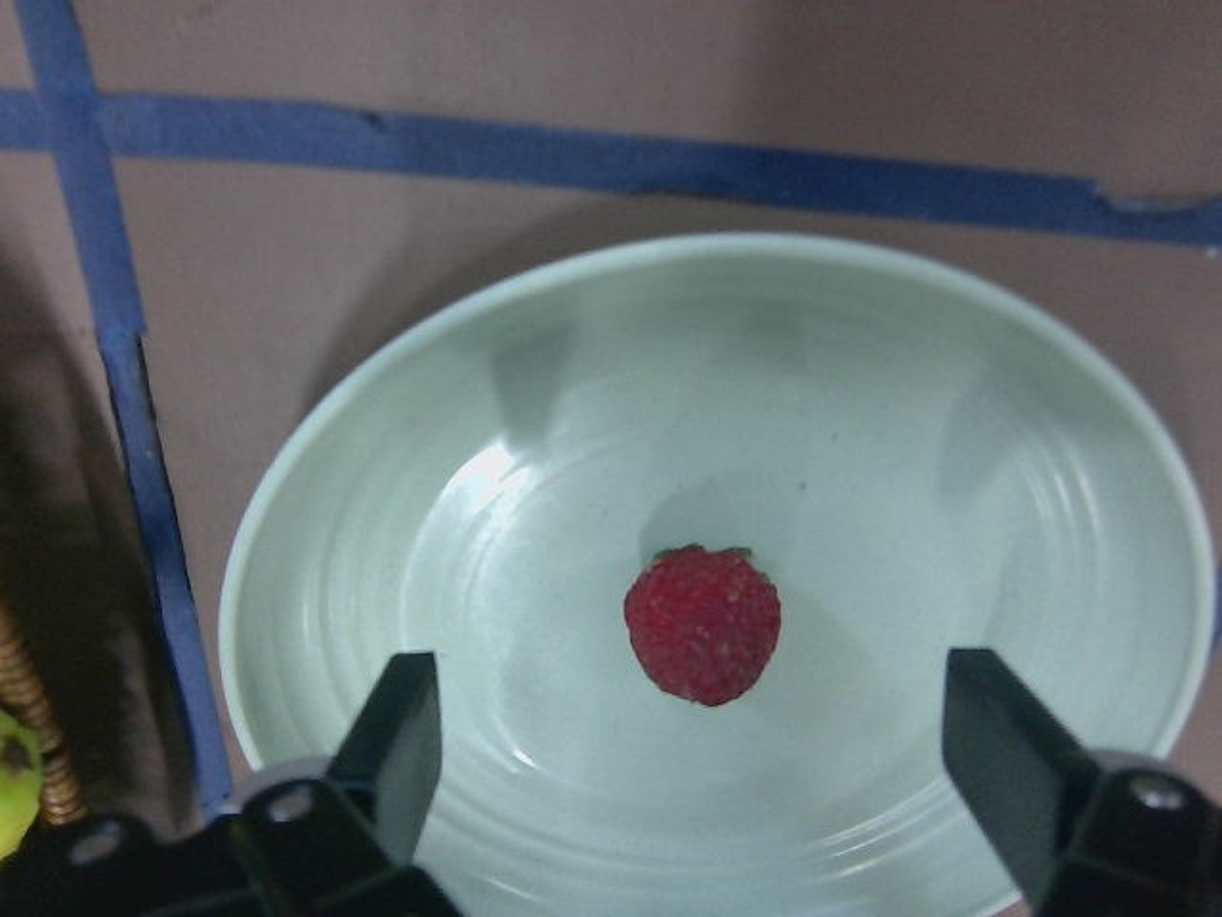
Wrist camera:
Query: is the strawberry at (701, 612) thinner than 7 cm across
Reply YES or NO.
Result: YES
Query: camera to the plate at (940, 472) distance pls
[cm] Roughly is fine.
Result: about 17 cm
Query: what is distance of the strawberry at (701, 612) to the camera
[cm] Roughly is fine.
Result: about 17 cm
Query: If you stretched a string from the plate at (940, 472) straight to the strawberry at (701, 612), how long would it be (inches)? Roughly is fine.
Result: about 2 in
